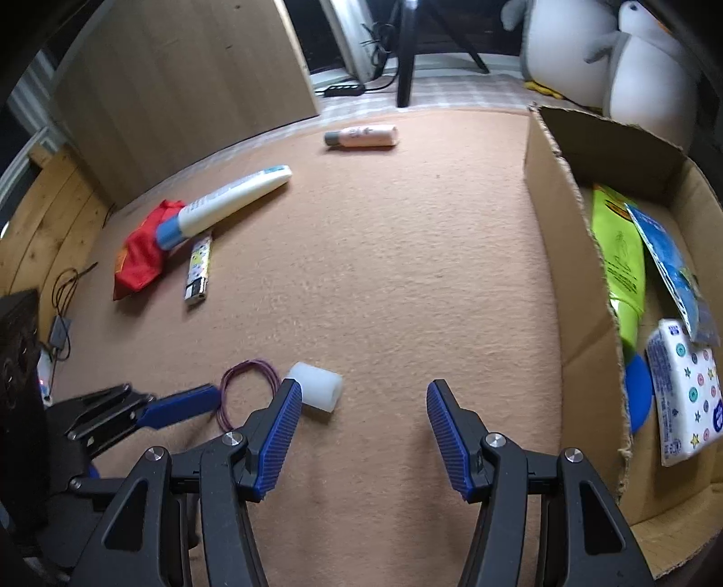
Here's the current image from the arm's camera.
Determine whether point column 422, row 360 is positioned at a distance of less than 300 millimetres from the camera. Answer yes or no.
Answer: Yes
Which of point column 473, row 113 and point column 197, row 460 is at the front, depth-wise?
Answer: Point column 197, row 460
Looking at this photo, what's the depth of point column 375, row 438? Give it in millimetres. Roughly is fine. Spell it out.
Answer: One hundred thirty-three millimetres
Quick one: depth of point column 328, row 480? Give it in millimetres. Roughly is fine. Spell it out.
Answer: One hundred twenty-nine millimetres
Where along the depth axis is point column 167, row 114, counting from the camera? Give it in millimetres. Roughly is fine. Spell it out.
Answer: Two hundred seventy-eight millimetres
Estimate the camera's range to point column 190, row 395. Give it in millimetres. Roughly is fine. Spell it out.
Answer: One hundred forty-three millimetres
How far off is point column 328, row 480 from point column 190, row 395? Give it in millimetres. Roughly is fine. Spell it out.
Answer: Ninety-seven millimetres
